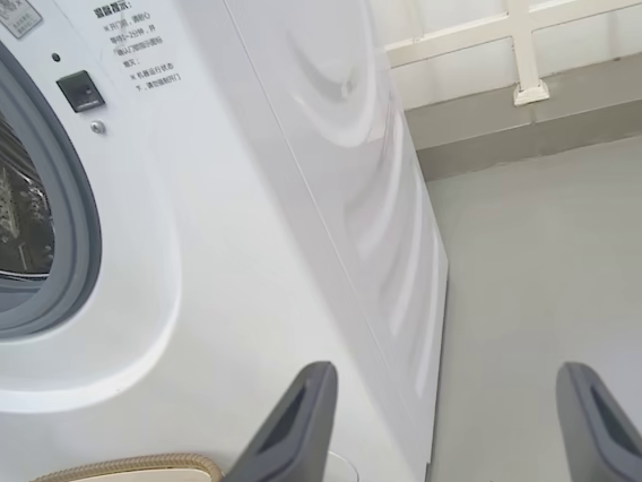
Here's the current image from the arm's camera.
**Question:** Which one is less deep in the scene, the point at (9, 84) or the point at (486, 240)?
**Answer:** point at (9, 84)

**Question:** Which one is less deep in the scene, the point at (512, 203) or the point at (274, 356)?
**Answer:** point at (274, 356)

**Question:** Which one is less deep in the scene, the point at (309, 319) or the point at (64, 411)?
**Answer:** point at (309, 319)

